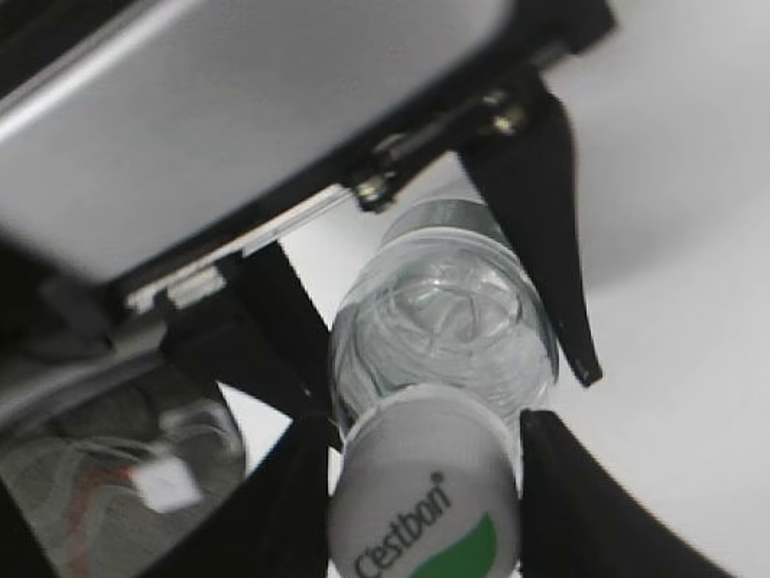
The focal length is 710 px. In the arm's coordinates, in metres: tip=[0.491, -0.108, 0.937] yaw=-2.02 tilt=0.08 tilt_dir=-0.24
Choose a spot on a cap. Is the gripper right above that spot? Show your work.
Cap: at (426, 523)
Spot straight below the gripper: (427, 469)
Error right in the image: about 0.000 m
Error up in the image: about 0.001 m
Image right, in the arm's axes = (cos(yaw), sin(yaw)) = (cos(-2.02), sin(-2.02)) = (-0.434, -0.901)
Image up, in the arm's axes = (-sin(yaw), cos(yaw)) = (0.901, -0.434)
Move = error right * image right + error up * image up = 0.000 * (-0.434, -0.901) + 0.001 * (0.901, -0.434) = (0.001, 0.000) m
New position = tip + move = (0.491, -0.108) + (0.001, 0.000) = (0.492, -0.108) m
Length of the move = sqrt(0.001^2 + 0.000^2) = 0.001 m
Lined up (within 0.02 m)? 0.001 < 0.02, so yes
